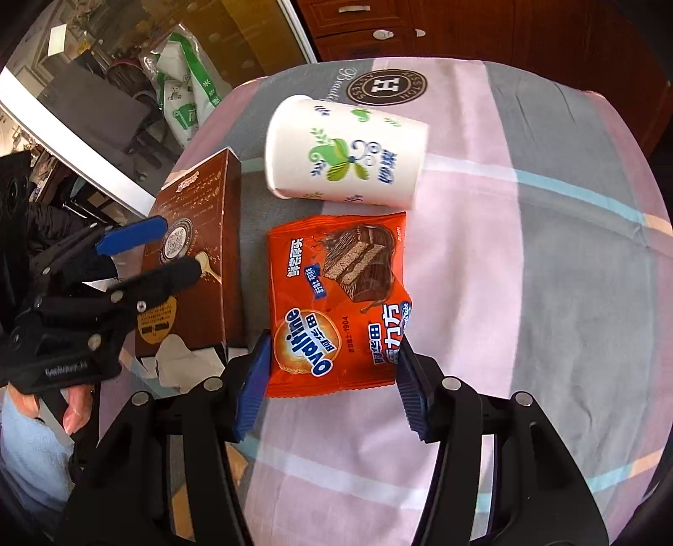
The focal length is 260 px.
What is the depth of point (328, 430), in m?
0.122
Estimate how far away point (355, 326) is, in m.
0.102
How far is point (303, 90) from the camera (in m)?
0.241
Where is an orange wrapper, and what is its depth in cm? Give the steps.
Pixel: (336, 302)
Endpoints: (269, 305), (411, 305)
Apparent size = 411 − 269 = 142 px
Real size ≈ 6.3 cm
Distance from the camera = focal length × real size ÷ apparent size = 260 × 6.3 ÷ 142 = 11.5 cm
